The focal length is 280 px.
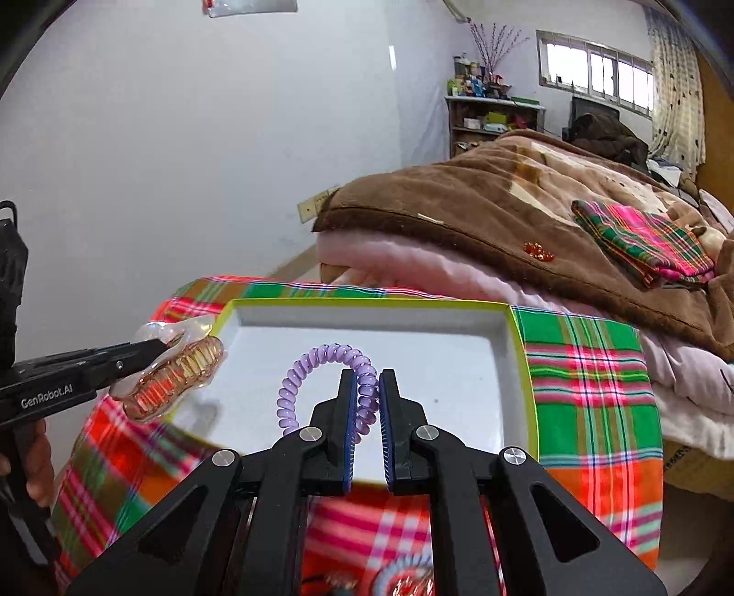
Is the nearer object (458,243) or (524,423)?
(524,423)

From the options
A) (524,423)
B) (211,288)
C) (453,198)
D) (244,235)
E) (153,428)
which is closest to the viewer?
(524,423)

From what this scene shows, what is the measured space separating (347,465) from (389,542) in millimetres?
121

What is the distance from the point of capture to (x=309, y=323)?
27.9 centimetres

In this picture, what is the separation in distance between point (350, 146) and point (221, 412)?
4.266 ft

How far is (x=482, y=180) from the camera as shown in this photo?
1.615 feet

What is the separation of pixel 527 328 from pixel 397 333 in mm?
128

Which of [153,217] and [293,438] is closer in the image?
[293,438]

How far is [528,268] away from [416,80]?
5.571ft

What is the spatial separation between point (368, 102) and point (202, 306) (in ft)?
4.361

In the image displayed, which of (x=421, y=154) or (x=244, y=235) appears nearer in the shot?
(x=244, y=235)

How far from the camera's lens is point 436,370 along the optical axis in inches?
8.82

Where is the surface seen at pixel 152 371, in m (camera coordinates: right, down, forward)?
(-0.129, 0.038, 0.133)

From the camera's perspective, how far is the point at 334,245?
471mm

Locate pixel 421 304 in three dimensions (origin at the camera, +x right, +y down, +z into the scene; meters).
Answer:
(0.049, -0.004, 0.244)

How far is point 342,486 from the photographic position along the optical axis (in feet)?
0.217

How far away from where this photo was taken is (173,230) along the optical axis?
0.735m

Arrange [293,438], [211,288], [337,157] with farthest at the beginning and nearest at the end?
1. [337,157]
2. [211,288]
3. [293,438]

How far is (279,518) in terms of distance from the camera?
0.048 m

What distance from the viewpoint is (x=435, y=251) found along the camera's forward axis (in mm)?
378

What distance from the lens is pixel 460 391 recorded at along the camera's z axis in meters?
0.206

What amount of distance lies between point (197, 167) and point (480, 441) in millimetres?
990

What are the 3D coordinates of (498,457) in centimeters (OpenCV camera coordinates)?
(3.9, 4.3, 6.7)
